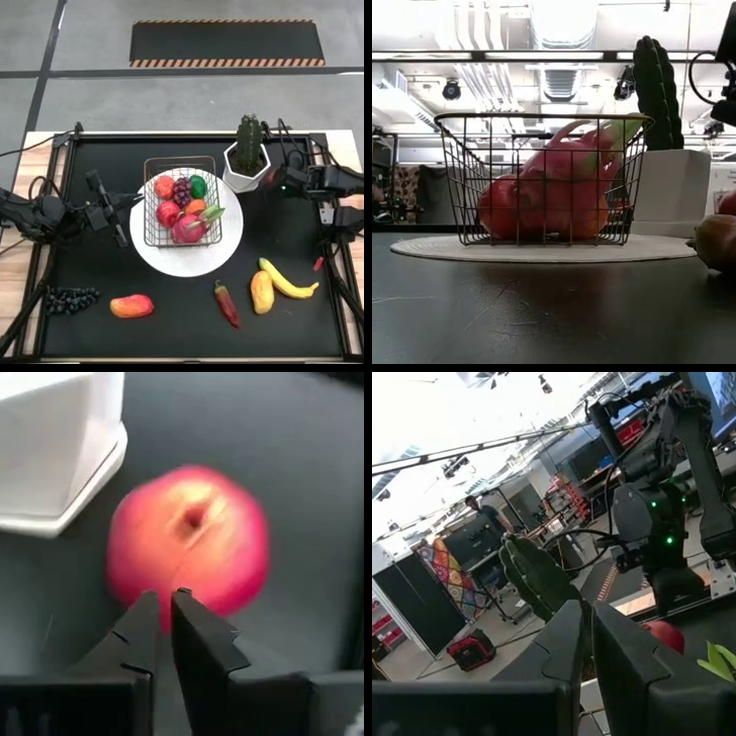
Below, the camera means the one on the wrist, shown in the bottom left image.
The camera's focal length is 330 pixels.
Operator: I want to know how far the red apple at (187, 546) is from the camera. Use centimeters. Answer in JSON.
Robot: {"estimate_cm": 14.9}
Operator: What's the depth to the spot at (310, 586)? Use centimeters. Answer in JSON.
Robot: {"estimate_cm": 22.0}
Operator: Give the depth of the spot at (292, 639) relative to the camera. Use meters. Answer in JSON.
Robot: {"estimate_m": 0.210}
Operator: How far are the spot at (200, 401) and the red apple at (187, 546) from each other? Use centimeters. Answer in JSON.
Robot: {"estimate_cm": 13.8}
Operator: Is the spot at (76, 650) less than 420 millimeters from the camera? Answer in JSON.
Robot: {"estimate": true}
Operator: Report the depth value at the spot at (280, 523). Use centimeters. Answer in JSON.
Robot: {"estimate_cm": 22.6}
